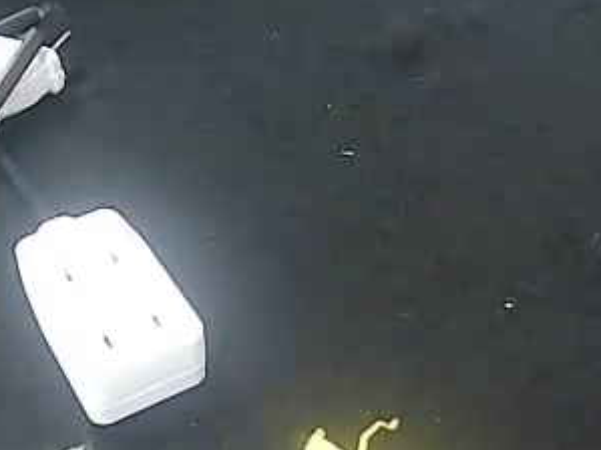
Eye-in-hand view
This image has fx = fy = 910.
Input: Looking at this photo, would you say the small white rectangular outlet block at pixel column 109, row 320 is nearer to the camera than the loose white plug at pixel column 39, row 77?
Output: yes
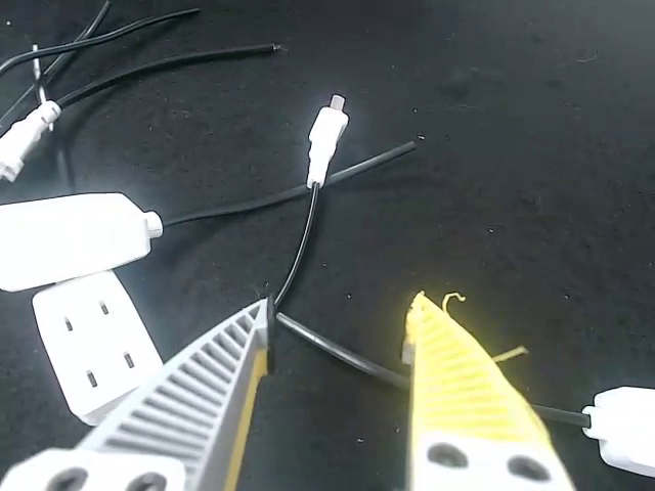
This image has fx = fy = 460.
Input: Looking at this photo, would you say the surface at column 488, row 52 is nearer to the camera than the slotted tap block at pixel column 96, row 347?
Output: no
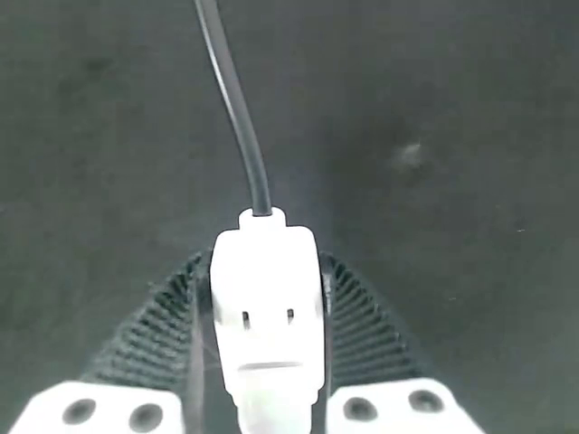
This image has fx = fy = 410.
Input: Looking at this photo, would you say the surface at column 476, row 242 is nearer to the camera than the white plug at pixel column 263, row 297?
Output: no
